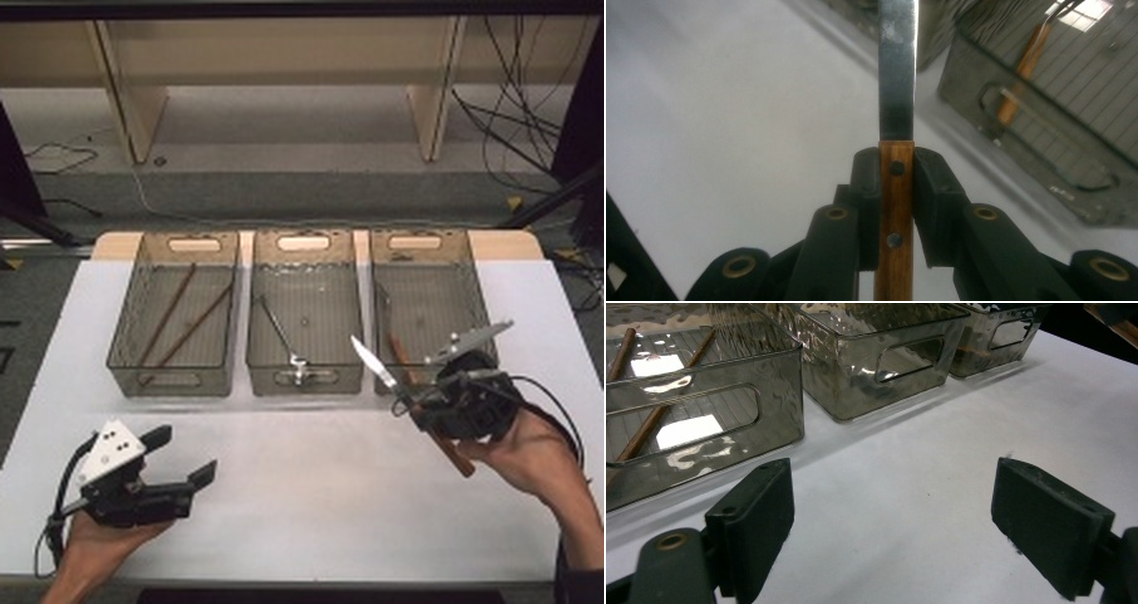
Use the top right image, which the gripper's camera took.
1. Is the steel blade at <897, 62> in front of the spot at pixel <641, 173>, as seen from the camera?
yes
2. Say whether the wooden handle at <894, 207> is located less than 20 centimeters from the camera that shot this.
yes
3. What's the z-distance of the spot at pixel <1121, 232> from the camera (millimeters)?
185 millimeters
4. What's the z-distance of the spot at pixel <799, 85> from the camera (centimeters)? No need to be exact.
23 centimeters
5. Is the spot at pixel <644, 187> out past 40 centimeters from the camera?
no
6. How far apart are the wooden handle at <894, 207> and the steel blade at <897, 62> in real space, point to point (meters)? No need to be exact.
0.05 meters
